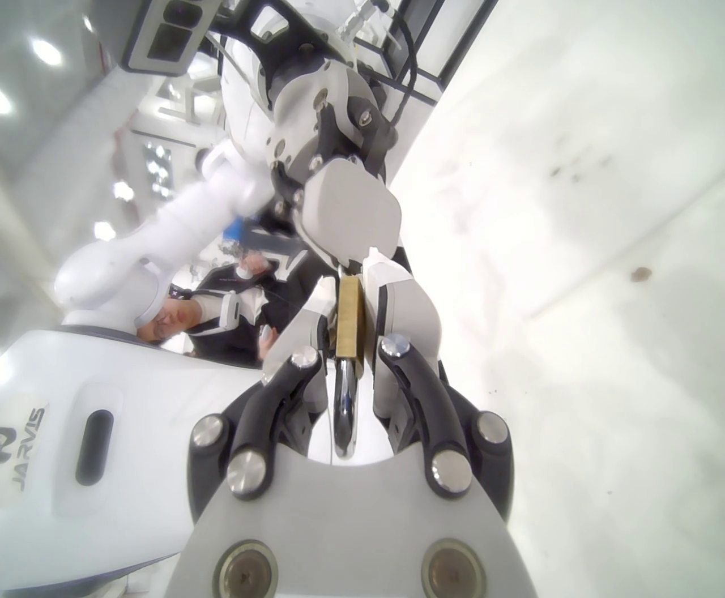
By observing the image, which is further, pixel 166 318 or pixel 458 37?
pixel 166 318

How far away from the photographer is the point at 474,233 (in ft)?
1.187

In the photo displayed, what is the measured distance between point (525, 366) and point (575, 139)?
231mm

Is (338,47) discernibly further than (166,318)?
No

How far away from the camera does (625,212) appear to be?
8.32 inches

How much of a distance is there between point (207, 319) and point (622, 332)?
4.225ft

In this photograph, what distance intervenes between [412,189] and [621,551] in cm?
52.4

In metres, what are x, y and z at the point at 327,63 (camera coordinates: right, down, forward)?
(-0.018, -0.130, 0.151)

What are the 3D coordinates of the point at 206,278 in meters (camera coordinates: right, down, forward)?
(-0.707, -0.052, 1.258)

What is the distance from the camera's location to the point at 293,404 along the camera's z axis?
2.92 inches

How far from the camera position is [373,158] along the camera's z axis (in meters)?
0.138

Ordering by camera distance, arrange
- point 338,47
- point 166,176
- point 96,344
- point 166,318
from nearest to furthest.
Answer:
point 338,47 → point 96,344 → point 166,318 → point 166,176

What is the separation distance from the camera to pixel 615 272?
0.710ft

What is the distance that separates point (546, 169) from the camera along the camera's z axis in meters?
0.276

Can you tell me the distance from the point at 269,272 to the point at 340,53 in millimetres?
1209

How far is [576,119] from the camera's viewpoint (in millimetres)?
251

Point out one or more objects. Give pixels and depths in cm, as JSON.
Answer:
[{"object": "brass padlock", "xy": [348, 316], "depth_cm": 9.9}]

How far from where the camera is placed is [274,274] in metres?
1.329
